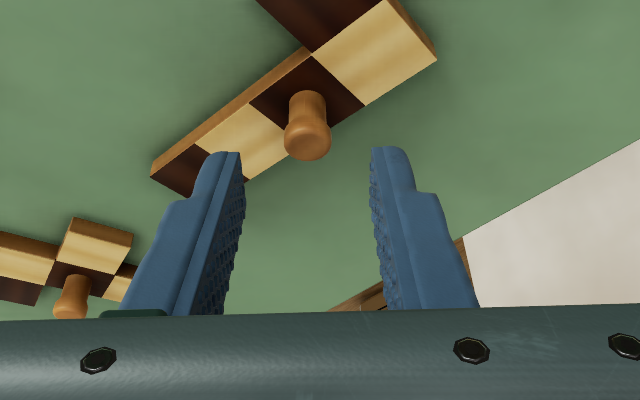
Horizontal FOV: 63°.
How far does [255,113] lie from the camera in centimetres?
18.8

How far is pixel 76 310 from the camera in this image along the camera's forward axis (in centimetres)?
26.3

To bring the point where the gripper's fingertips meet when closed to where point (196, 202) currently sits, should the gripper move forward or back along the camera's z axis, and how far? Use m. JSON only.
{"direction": "back", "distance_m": 0.033}

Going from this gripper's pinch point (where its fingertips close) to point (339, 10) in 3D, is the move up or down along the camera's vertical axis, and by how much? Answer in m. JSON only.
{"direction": "up", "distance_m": 0.049}

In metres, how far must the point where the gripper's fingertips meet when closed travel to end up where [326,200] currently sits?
0.080

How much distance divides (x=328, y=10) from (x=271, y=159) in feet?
0.226

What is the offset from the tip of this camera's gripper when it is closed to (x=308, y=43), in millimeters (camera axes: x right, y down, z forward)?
(0, -42, 1)

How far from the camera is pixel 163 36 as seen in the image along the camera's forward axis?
172 millimetres

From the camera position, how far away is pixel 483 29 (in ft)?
0.567

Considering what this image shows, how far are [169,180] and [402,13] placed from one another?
115mm

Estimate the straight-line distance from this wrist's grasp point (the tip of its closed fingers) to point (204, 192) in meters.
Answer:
0.038

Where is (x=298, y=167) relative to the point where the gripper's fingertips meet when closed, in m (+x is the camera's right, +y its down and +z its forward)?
(-0.005, -0.007, 0.061)

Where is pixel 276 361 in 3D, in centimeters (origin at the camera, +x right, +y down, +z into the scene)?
(-0.6, 2.2, 7.0)

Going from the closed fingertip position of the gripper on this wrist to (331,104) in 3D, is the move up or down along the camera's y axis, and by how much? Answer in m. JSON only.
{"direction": "up", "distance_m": 0.027}

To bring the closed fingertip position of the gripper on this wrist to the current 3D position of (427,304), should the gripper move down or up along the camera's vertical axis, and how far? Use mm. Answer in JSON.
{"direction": "down", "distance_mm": 26}

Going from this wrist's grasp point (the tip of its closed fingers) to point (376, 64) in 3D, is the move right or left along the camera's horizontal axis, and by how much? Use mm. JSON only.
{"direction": "right", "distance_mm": 23}

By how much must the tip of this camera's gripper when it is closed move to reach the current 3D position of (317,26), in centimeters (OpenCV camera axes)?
(0.3, -4.6, -0.3)

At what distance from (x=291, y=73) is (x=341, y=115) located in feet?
0.085

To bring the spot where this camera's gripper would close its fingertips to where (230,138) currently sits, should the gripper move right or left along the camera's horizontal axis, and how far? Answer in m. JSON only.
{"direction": "left", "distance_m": 0.030}

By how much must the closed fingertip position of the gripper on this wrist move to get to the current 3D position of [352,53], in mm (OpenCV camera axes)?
(15, -40, 5)
